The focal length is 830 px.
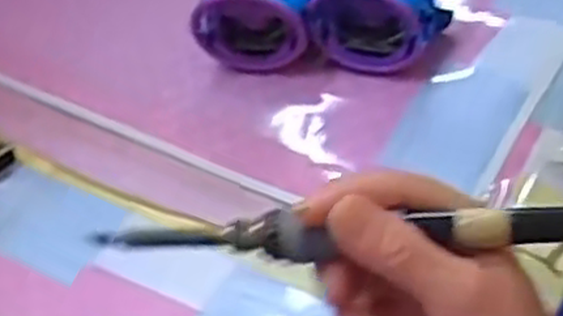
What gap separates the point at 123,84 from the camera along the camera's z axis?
2.126ft

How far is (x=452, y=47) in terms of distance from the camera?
61.7 cm

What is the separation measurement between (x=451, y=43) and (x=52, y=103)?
30.3 centimetres

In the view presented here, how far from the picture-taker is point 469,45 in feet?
2.029

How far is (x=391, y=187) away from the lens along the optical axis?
30.8 cm

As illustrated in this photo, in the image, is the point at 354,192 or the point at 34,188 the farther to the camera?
the point at 34,188

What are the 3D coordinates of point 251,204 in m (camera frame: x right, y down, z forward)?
(-0.020, 0.030, 0.544)

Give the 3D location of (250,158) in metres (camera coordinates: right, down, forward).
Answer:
(-0.021, 0.000, 0.551)

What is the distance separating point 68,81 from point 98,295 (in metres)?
0.235

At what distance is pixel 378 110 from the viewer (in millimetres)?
580

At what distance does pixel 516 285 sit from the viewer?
29.8 cm

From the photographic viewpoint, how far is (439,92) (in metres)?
0.590

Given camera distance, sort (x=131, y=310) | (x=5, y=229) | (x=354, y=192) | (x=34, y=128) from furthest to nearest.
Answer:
(x=34, y=128)
(x=5, y=229)
(x=131, y=310)
(x=354, y=192)

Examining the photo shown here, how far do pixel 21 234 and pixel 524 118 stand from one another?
0.336 m

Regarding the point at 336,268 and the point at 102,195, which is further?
the point at 102,195

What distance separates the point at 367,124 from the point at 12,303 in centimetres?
25.3

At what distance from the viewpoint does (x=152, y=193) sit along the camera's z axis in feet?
1.788

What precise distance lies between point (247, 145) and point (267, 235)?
9.70 inches

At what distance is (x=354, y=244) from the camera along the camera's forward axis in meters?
0.288

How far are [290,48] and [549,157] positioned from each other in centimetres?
19.2

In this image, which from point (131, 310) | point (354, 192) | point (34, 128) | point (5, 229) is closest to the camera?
point (354, 192)

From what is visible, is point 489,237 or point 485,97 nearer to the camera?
point 489,237

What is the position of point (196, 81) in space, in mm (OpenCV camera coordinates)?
(-63, -57, 618)
